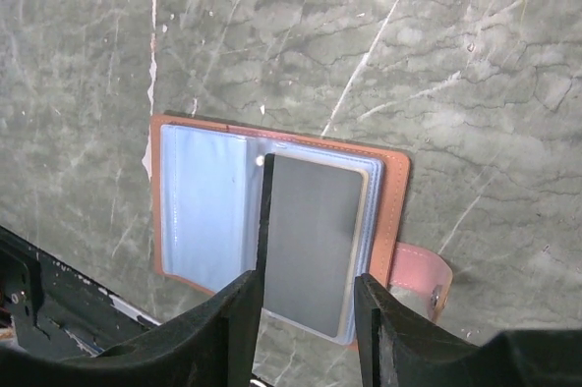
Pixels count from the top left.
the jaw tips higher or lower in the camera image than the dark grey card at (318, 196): lower
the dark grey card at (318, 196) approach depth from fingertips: 51 millimeters
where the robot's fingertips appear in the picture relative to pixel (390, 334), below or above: above
